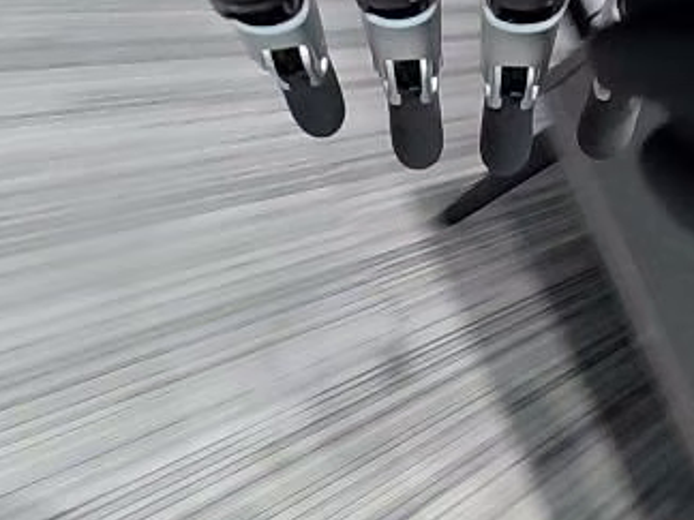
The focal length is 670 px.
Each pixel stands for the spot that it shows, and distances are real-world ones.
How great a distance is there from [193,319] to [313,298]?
0.11 meters

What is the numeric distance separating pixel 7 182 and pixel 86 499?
26.5 centimetres

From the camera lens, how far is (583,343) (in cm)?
80.4

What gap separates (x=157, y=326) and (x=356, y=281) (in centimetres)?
18.9

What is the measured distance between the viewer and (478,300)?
753 mm

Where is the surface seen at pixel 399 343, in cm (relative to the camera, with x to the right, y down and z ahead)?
(5.6, 8.6, 70.1)

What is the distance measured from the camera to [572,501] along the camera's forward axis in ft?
2.43

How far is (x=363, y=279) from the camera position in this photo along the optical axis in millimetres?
704

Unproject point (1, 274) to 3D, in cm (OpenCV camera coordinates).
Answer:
(-26.7, 1.0, 59.8)

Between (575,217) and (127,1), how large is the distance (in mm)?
564

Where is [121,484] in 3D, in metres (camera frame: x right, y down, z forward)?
(-0.172, 0.176, 0.582)

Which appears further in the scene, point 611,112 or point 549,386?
point 549,386

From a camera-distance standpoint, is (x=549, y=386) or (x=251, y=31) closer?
(x=251, y=31)

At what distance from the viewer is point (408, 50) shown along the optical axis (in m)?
0.16

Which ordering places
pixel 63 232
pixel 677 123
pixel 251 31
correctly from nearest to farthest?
pixel 677 123
pixel 251 31
pixel 63 232

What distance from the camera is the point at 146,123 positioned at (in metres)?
0.67

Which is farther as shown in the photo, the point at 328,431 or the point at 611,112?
the point at 328,431

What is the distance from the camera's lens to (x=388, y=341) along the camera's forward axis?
697 millimetres

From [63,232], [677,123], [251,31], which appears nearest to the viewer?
[677,123]

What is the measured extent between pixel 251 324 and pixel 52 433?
6.75 inches

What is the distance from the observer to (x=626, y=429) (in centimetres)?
80.1

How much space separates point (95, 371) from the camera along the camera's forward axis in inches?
23.56

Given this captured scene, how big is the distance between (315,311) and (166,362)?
140mm
